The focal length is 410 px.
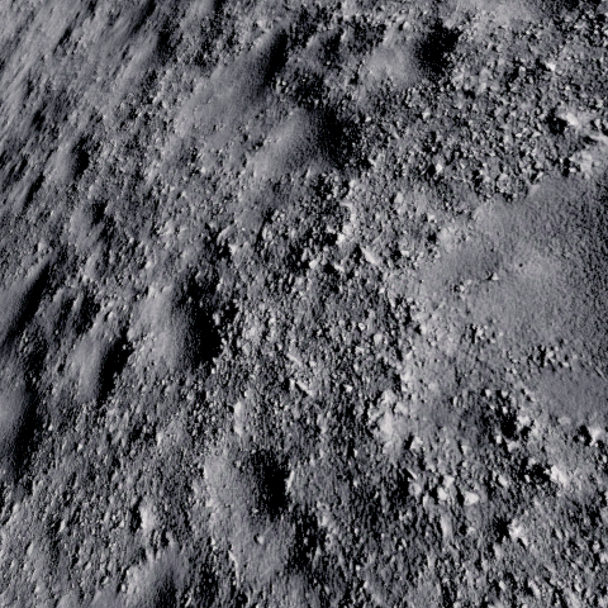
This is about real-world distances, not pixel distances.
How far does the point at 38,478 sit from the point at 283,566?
8.21 ft

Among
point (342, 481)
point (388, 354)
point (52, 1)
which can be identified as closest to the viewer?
point (342, 481)

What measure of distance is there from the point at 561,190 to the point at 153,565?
145 inches

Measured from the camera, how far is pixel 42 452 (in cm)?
352

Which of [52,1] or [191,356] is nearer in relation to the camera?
[191,356]

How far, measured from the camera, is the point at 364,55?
4.27 m

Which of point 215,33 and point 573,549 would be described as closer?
point 573,549

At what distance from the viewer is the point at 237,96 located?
4.88m

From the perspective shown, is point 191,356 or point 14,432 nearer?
point 191,356

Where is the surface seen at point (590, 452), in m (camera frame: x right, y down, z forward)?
(1.41, 0.74, 2.09)

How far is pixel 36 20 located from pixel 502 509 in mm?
13158

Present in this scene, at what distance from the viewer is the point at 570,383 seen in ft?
7.42

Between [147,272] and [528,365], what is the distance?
3.42 metres

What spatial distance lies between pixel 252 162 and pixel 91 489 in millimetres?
3374

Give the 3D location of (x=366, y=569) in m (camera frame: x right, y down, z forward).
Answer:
(0.34, 1.46, 2.18)

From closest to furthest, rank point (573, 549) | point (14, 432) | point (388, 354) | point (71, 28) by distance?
point (573, 549) → point (388, 354) → point (14, 432) → point (71, 28)

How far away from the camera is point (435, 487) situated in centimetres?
225

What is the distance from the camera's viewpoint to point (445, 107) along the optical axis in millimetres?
3519

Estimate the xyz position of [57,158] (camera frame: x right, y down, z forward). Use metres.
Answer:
(-3.87, -2.26, 6.18)

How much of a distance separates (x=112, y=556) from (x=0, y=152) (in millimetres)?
7933

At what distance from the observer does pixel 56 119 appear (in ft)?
22.7

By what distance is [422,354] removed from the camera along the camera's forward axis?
2.63 m

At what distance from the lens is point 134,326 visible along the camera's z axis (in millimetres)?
3802
